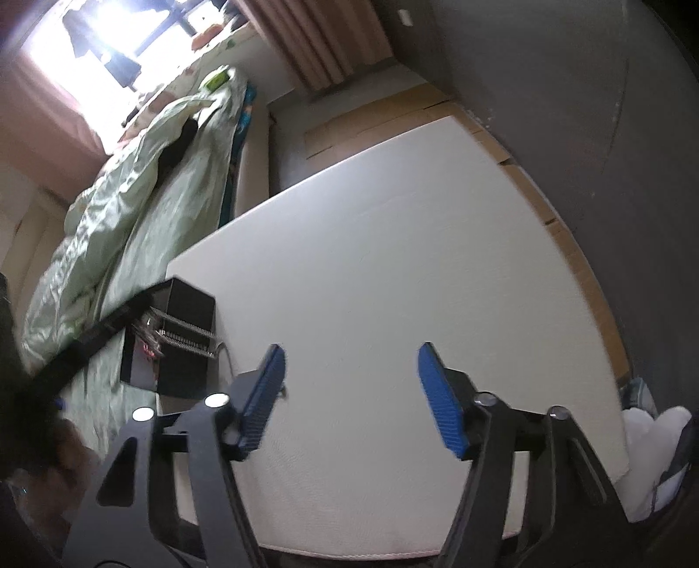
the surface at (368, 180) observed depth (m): 0.25
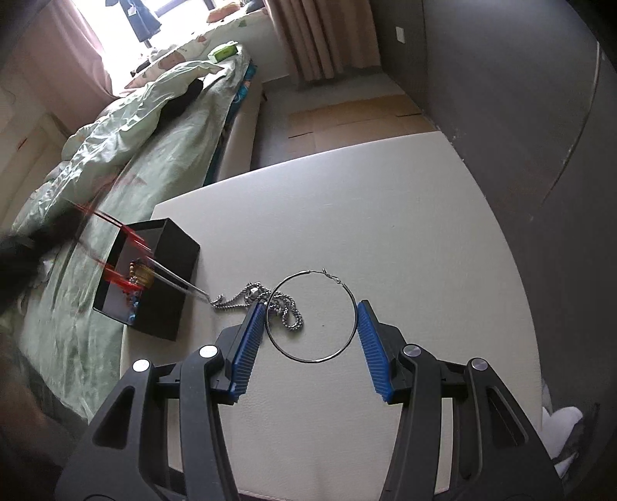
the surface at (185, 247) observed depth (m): 0.23
